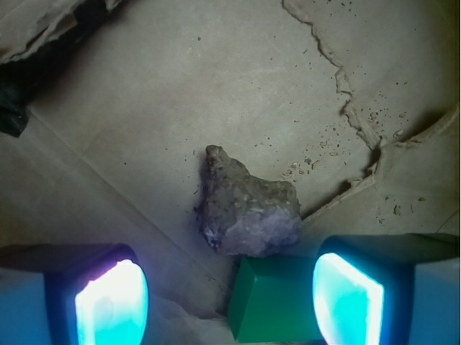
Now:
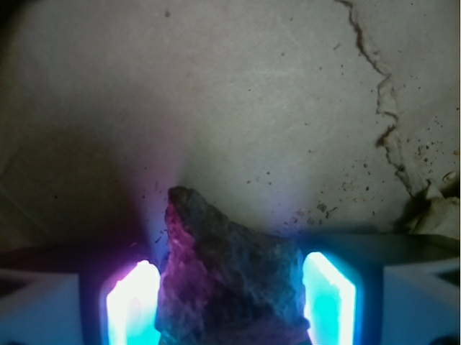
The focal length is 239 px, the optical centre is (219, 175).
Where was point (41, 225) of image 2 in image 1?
[114, 185]
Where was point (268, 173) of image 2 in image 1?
[268, 138]
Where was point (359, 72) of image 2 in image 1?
[321, 66]
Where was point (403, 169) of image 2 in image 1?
[360, 130]
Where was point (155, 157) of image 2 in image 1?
[193, 131]
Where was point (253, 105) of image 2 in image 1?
[255, 92]
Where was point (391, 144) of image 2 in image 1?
[349, 112]
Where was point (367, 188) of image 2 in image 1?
[338, 145]
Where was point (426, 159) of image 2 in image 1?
[377, 122]
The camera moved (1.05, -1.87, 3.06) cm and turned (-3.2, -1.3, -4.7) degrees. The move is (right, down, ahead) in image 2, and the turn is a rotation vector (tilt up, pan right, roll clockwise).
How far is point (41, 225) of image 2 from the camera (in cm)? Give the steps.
Same point in image 1: (114, 185)
Lens distortion: too large to triangulate
Depth by eye: about 6.3 cm
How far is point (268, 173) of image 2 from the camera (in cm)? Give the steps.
Same point in image 1: (268, 138)
Lens distortion: small
With the camera's turn undone = (268, 138) rotated by (3.2, 1.3, 4.7) degrees = (278, 128)
Disparity in y = 128 - 173 = -45 px
Pixels from centre = 128 - 175 = -47 px
Depth = (focal length * move down - pixels from centre * move ahead) / disparity = (239 * (-1.87) - (-47) * 3.06) / (-45) = (-446.93 - (-143.82)) / (-45) = -303.11 / (-45) = 6.7 cm
